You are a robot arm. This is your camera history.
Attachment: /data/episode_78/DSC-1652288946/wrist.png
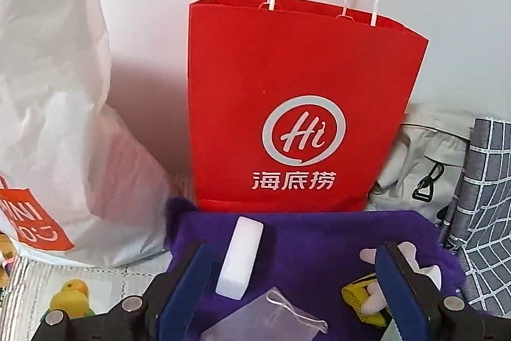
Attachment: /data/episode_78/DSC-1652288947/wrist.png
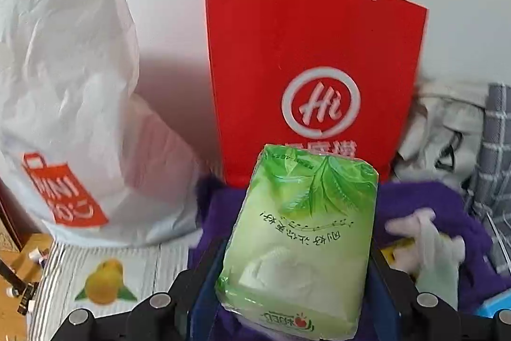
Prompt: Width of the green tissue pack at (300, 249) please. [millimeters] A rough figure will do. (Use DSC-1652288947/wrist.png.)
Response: 52

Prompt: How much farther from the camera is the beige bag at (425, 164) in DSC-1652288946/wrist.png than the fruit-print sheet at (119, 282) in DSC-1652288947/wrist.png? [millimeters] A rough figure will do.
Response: 101

